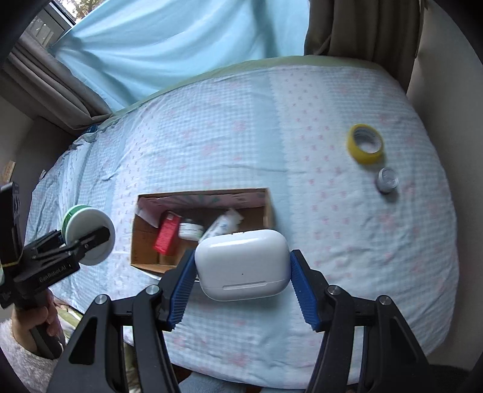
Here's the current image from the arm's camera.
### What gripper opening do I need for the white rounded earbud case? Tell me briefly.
roughly 0.054 m

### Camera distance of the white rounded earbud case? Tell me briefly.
It's 0.099 m away.

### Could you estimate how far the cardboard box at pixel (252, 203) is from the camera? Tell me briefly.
It's 0.385 m away.

